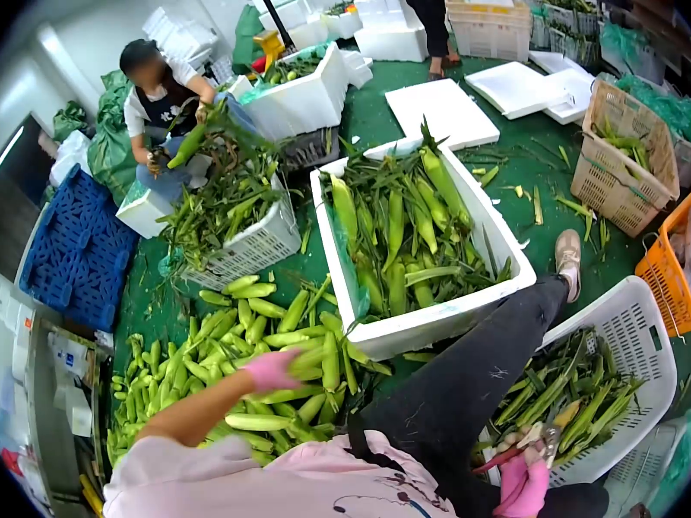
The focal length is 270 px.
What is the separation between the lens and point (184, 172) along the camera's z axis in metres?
1.160

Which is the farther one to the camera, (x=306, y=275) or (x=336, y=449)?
(x=306, y=275)

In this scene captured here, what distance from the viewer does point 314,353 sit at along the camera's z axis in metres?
0.565

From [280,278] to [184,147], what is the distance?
65.9 cm

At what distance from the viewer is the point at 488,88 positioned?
44.06 inches

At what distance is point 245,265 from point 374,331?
0.742m

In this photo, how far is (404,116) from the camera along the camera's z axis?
120.9 cm

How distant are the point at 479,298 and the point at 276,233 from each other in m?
0.731

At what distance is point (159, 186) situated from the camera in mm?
1073

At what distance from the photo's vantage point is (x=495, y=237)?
59.7 centimetres

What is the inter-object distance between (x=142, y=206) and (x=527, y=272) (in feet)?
5.292

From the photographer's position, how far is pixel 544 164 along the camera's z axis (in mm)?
932

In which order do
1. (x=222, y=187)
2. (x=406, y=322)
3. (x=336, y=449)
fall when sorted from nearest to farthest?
1. (x=336, y=449)
2. (x=406, y=322)
3. (x=222, y=187)

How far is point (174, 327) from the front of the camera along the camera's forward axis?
1.206m

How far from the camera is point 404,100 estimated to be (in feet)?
4.105

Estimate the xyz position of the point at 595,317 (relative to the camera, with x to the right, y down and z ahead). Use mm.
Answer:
(821, 201, 564)

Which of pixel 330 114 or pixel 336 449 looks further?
pixel 330 114

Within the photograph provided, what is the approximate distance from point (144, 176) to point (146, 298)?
0.878m

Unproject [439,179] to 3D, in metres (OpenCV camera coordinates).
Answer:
(0.288, -0.244, 0.752)

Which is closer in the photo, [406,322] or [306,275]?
[406,322]

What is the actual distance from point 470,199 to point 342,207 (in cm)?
37.4

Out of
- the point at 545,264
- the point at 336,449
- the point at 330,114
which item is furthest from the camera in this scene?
the point at 330,114

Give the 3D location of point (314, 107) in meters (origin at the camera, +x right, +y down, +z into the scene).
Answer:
(-0.161, -0.759, 1.174)
